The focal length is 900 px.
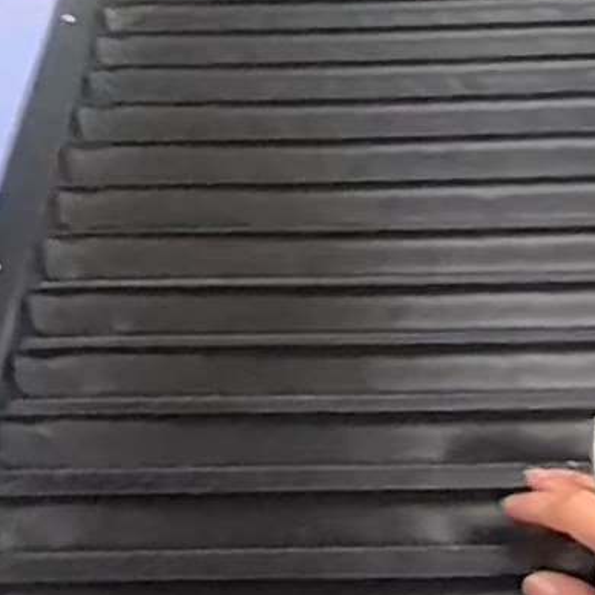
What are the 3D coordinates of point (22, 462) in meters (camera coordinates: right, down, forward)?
(-0.156, 0.093, 0.514)

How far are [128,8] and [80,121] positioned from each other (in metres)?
0.15

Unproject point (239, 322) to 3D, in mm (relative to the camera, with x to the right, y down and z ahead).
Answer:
(-37, 16, 580)

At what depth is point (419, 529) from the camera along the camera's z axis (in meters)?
0.49

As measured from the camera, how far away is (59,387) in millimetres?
546

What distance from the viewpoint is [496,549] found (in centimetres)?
47.0

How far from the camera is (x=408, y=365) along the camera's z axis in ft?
1.80

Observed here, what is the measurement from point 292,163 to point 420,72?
0.13 metres

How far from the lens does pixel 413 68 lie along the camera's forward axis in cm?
70.0

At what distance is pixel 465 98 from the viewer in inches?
26.77

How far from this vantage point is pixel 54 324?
0.58m

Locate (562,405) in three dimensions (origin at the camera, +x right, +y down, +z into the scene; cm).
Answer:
(15.3, 6.2, 51.8)

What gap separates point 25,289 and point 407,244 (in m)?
0.26

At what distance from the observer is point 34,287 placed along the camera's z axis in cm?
59.3

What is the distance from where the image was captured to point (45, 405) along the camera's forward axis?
1.764ft

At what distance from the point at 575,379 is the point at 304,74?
32.8 centimetres
